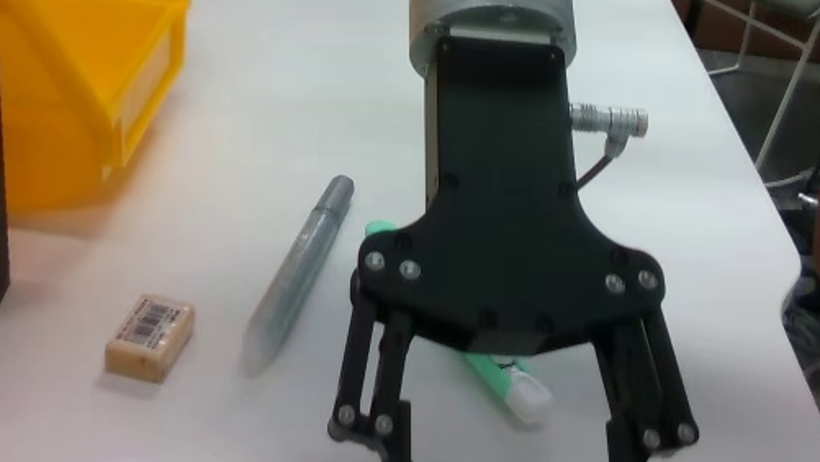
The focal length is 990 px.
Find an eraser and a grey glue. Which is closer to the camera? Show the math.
Eraser: at (151, 335), depth ≈ 37.3 cm
Grey glue: at (300, 266), depth ≈ 42.1 cm
Depths: 37.3 < 42.1
Closer: eraser
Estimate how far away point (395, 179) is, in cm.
51.2
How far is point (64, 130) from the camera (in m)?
0.42
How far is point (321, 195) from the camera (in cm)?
49.1
